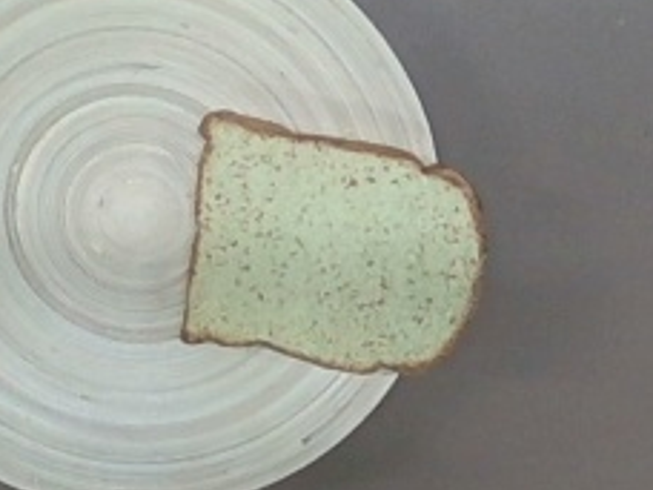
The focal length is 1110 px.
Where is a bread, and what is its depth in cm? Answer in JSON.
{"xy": [336, 250], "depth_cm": 53.1}
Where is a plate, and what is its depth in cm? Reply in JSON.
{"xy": [24, 95], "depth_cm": 53.7}
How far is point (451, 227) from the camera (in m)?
0.514
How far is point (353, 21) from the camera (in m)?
0.512
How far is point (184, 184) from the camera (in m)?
0.559
